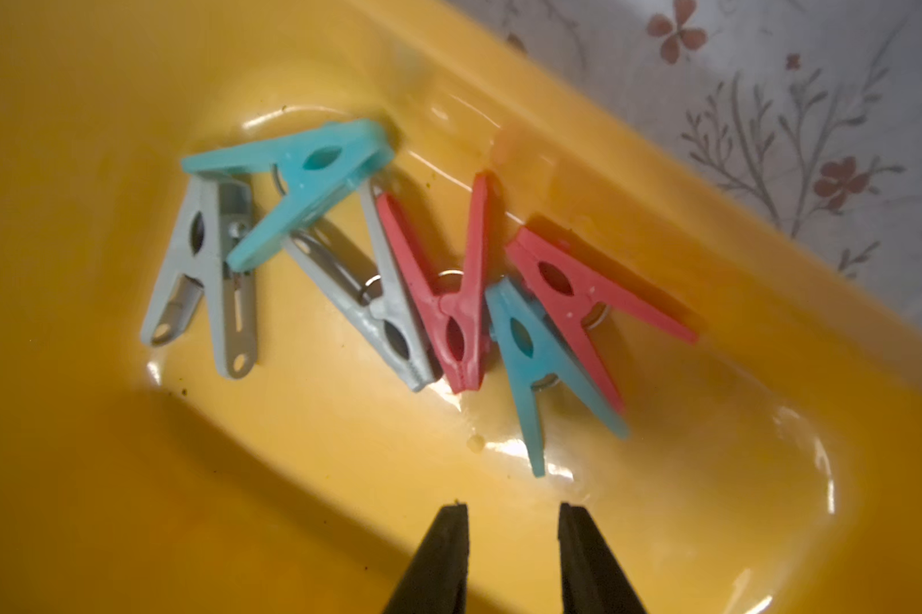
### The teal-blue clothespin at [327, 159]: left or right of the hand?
left

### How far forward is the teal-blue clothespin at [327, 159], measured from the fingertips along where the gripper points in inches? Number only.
2

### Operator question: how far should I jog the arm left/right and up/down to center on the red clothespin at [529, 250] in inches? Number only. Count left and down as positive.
(0, -2)

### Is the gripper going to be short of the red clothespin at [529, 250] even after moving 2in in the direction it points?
No

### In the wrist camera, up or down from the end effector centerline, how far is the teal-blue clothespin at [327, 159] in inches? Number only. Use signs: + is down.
-3

